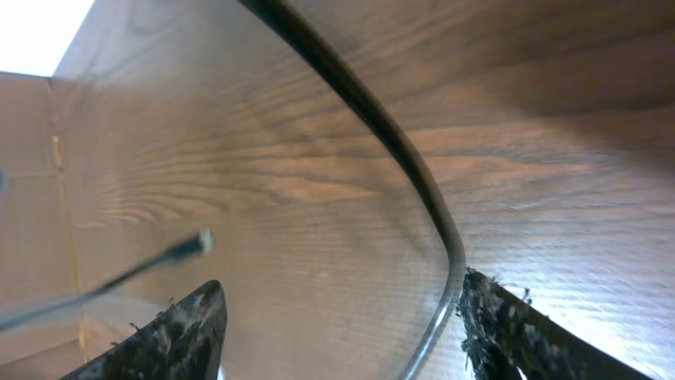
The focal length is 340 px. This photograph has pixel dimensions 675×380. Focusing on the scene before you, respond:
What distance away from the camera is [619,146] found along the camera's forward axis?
0.131 metres

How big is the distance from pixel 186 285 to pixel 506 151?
0.372m

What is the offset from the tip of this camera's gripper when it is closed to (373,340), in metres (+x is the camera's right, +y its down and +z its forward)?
(0.026, 0.063, 0.126)

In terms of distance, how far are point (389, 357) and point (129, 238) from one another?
0.458m

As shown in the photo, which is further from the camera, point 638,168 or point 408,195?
point 408,195

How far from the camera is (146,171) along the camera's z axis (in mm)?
446

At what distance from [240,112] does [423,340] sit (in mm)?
224

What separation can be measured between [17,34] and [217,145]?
0.567 metres

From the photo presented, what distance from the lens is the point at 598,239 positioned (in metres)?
0.139

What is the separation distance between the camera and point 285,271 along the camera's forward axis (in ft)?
0.896

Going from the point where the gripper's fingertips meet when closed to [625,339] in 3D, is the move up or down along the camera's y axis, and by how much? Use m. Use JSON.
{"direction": "down", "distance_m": 0.025}

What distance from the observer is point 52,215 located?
0.769 m

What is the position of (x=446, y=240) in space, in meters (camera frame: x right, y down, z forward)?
(0.060, 0.027, 0.182)

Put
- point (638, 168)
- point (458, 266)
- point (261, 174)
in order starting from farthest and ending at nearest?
point (261, 174) > point (458, 266) > point (638, 168)

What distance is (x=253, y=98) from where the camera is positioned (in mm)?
280

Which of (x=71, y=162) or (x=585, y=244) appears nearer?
(x=585, y=244)

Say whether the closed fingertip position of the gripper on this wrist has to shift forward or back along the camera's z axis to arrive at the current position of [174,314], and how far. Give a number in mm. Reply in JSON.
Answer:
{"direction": "back", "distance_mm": 21}

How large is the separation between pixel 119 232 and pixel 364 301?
48.2 cm

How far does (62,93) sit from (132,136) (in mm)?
398

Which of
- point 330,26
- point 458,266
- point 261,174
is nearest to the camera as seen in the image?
point 458,266

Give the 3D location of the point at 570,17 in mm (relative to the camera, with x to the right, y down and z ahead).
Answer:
(96, -70, 138)

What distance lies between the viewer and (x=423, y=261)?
192 millimetres

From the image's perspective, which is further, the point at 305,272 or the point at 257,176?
the point at 257,176

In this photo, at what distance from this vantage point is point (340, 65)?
0.218 metres

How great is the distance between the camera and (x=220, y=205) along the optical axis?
329mm

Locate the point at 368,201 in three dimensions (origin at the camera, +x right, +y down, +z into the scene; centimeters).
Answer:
(2.1, 0.8, 21.3)

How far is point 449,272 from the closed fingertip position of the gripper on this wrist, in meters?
0.108
